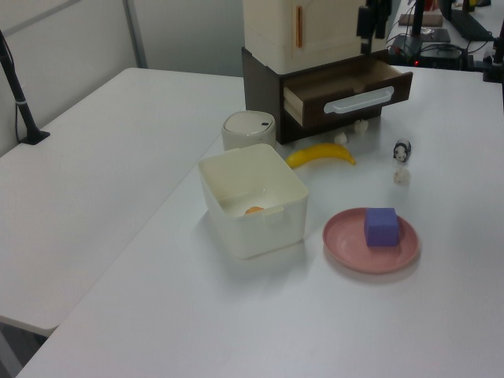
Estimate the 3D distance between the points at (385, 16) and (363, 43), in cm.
9.5
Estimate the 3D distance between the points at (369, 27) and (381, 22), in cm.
11.6
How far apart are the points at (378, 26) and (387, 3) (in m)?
0.072
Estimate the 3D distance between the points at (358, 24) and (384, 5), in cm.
8.5
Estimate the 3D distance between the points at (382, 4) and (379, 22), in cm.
6.5
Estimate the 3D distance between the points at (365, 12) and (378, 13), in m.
0.046
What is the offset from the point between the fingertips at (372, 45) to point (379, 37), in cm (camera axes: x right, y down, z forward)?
2.1, -2.6, 2.7
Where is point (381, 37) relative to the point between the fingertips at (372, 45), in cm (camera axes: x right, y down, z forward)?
2.6, -2.5, 2.4
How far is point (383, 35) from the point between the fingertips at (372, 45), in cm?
4.5
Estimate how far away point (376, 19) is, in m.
0.990
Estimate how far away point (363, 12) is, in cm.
96.2
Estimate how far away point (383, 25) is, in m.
1.070
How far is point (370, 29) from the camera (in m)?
0.994
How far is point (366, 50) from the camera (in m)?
1.016
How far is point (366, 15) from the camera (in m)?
0.961
